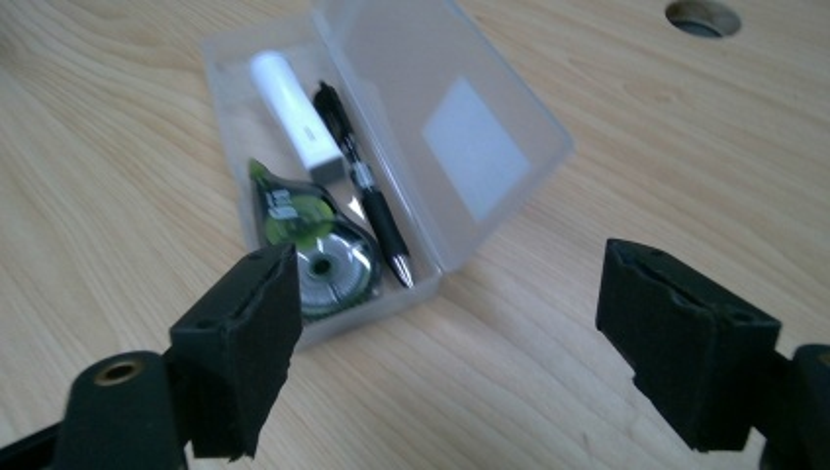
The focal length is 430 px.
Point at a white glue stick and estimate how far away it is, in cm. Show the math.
Pixel: (292, 110)
Endpoints: (282, 125), (313, 107)
Size in pixels = √((313 − 282)² + (125 − 107)²) = 36 px
Real size ≈ 1.9 cm
Depth = focal length × real size ÷ size in pixels = 430 × 1.9 ÷ 36 = 22.7 cm
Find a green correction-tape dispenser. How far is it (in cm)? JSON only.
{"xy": [298, 216], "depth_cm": 19.3}
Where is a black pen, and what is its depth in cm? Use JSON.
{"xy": [327, 100], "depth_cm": 24.5}
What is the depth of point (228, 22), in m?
0.31
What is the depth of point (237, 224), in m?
0.21
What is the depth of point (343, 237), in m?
0.19
